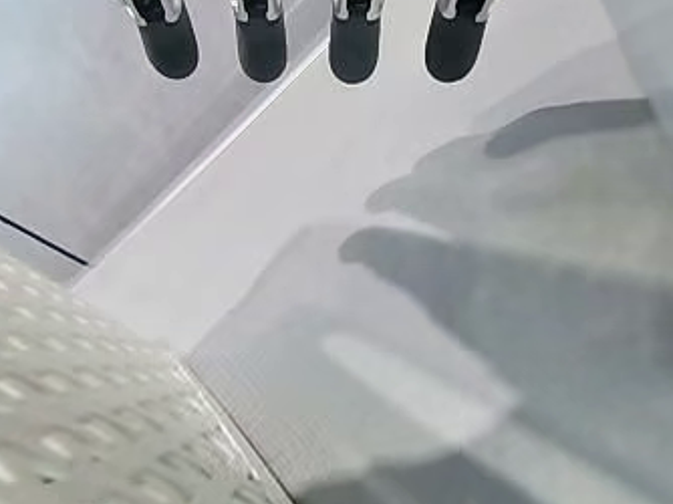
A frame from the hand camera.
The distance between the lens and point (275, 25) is 14.2 cm.
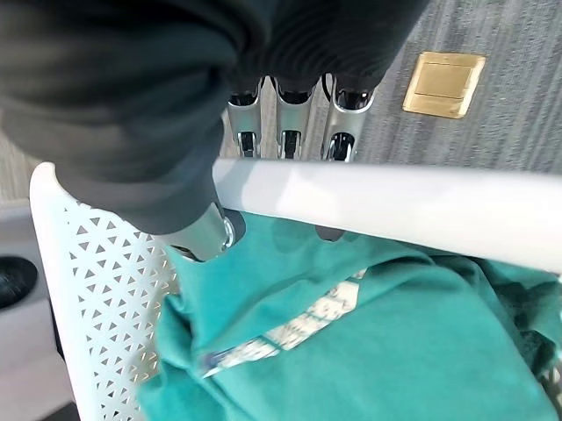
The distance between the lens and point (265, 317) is 14.1 cm.
